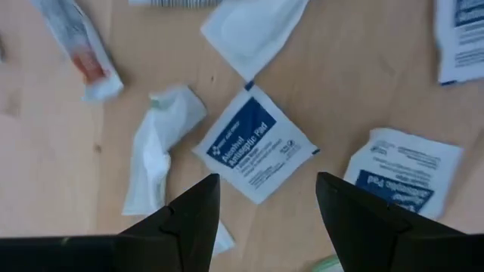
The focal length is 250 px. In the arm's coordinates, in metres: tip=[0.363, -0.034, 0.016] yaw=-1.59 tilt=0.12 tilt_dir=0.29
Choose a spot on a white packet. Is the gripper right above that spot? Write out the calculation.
White packet: pixel (402, 166)
Going straight down, the gripper lands at: (264, 166)
Gap right in the picture: about 0.070 m
Gap up in the picture: about 0.001 m
Picture right, in the arm's axes = (cos(yaw), sin(yaw)) = (cos(-1.59), sin(-1.59)) = (-0.019, -1.000)
Picture up, in the arm's axes = (-sin(yaw), cos(yaw)) = (1.000, -0.019)
Move = gap right * picture right + gap up * picture up = 0.070 * (-0.019, -1.000) + 0.001 * (1.000, -0.019) = (0.000, -0.070) m
Target = tip + move = (0.363, -0.034) + (0.000, -0.070) = (0.363, -0.104) m
Distance to move = sqrt(0.000^2 + (-0.070)^2) = 0.070 m
Lined up (within 0.02 m)? 0.070 >= 0.02, so no
